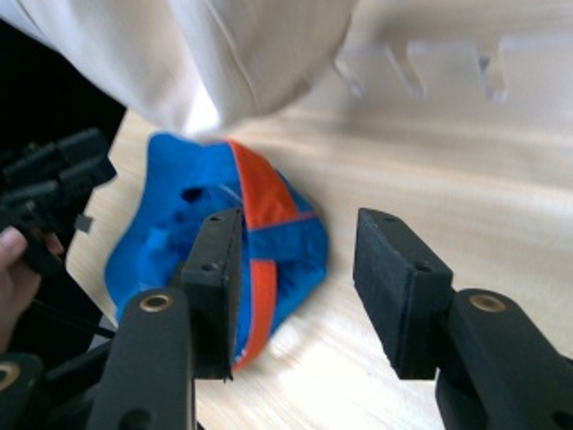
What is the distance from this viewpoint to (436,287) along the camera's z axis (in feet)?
0.242

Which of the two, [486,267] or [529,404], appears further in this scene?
[486,267]

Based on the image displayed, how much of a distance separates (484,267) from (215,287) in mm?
162

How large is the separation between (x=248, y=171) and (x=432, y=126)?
0.112m

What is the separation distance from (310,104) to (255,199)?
0.331 feet

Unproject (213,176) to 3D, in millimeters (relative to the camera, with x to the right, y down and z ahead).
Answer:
(-55, -29, 288)

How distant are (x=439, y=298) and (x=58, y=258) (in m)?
0.385

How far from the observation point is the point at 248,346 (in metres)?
0.230

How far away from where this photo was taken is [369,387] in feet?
0.686

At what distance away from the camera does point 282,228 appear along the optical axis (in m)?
0.232

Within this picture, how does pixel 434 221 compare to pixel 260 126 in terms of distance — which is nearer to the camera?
pixel 434 221

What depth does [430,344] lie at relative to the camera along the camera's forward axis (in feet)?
0.255

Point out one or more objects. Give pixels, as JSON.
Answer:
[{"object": "blue cap", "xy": [165, 223]}, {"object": "white cap", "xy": [228, 54]}]

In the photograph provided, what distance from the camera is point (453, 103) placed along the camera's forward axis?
0.675 ft

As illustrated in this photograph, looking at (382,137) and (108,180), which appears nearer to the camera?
(382,137)

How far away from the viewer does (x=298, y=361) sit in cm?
24.0

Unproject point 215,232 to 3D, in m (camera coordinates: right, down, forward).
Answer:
(-0.017, 0.004, 0.091)

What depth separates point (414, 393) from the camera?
0.640ft
